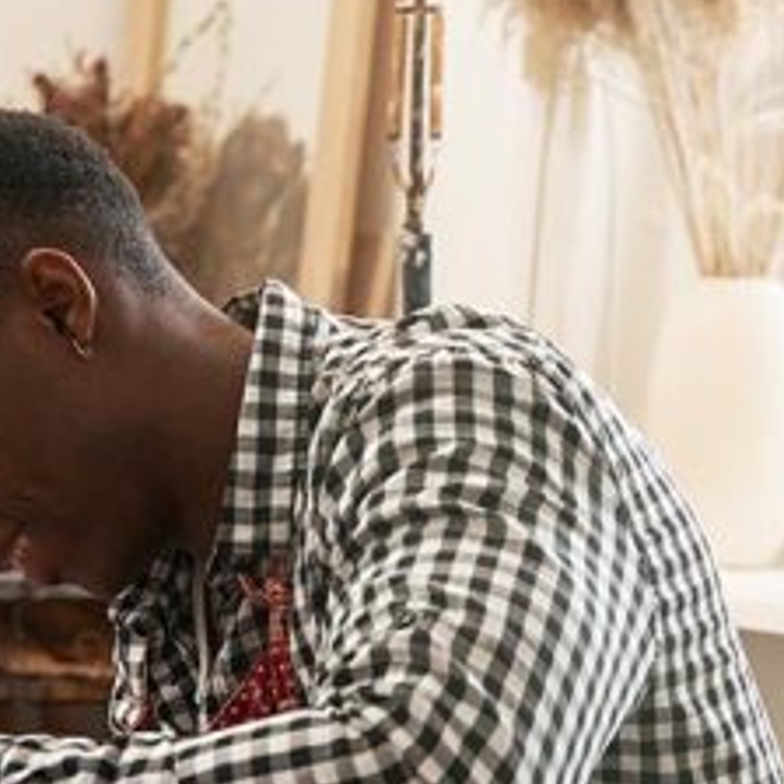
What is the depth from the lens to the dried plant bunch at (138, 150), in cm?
335.5
